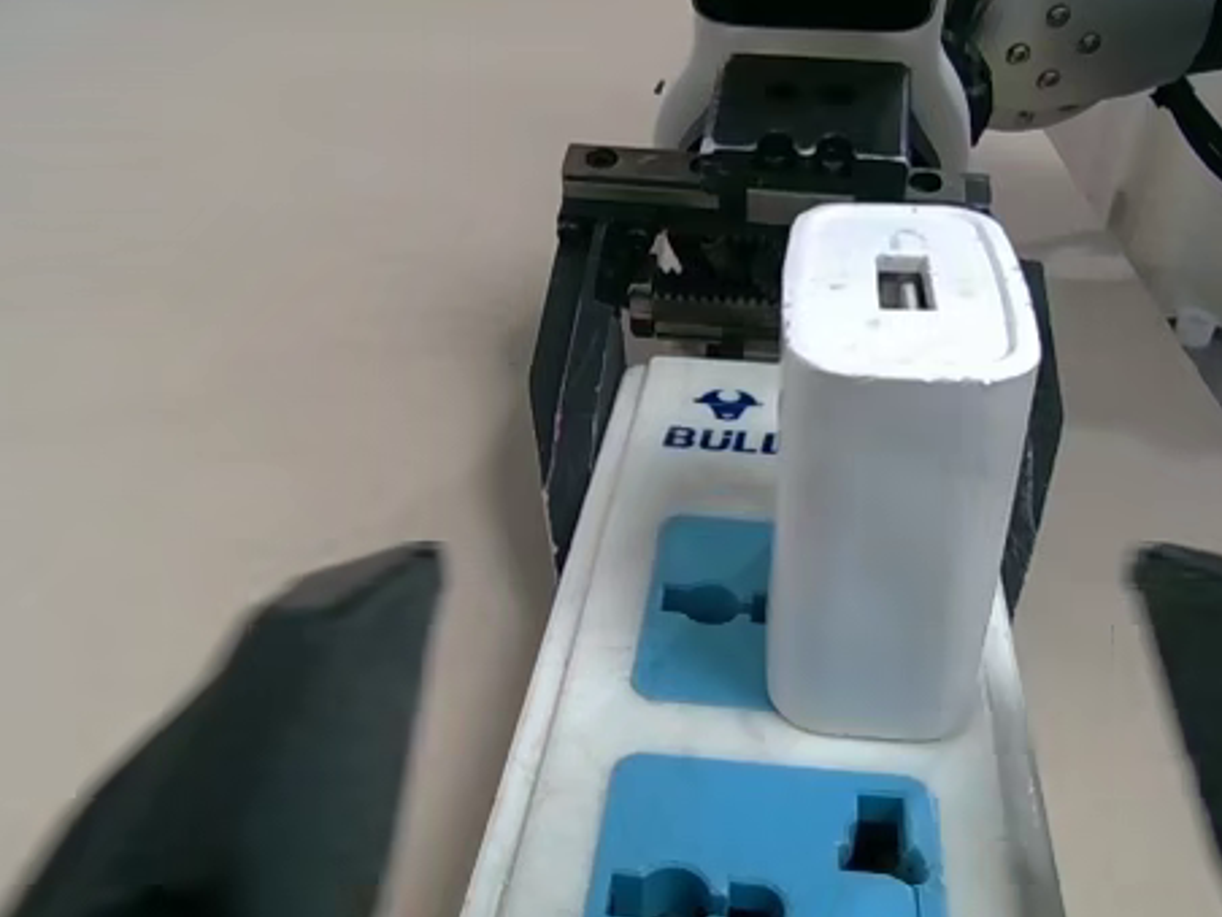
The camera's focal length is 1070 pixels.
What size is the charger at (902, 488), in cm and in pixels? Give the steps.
Physical size ≈ 6.1 cm
Endpoints: (890, 738), (916, 206)
Apparent size = √((916 - 890)² + (738 - 206)²) = 533 px
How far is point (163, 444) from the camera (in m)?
0.224
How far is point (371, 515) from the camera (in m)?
0.208
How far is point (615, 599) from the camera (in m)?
0.139
